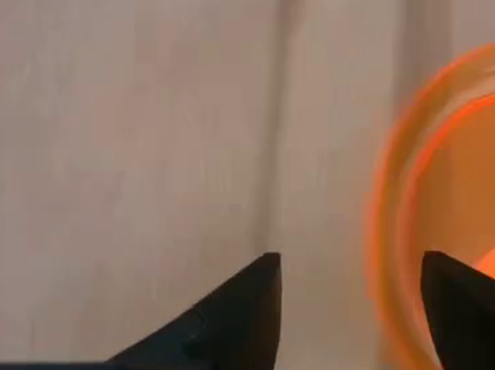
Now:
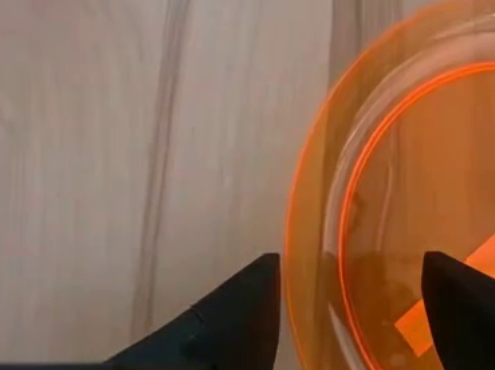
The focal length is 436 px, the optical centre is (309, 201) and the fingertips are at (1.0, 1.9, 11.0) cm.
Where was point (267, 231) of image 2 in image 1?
[349, 225]
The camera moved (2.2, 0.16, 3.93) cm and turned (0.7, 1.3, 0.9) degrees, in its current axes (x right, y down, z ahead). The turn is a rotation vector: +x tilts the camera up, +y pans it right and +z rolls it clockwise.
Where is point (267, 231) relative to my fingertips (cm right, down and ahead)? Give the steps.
Same point in image 1: (349, 225)
Lens distortion: small
With the camera's turn undone = (349, 225) rotated by (-0.7, -1.3, -0.9) degrees = (339, 230)
Shift in x = 339 − 267 = 72 px
Pixels from centre = 339 − 309 = 30 px
Depth = (focal length × move right − pixels from centre × move ahead) ÷ shift = (436 × 2.2 − 30 × 3.93) ÷ 72 = (959.2 − 117.9) ÷ 72 = 841.3 ÷ 72 = 11.7 cm
Right of the camera = (x − centre x) × depth ÷ focal length = (267 − 309) × 11.7 ÷ 436 = -1.1 cm
Down from the camera = (y − centre y) × depth ÷ focal length = (231 − 201) × 11.7 ÷ 436 = 0.8 cm
Offset = (right, down, depth) − fingertips = (-1.1, 0.8, 11.7) − (1.0, 1.9, 11.0) = (-2.1, -1.1, 0.7) cm
Would closing now pinch that exact spot? maybe
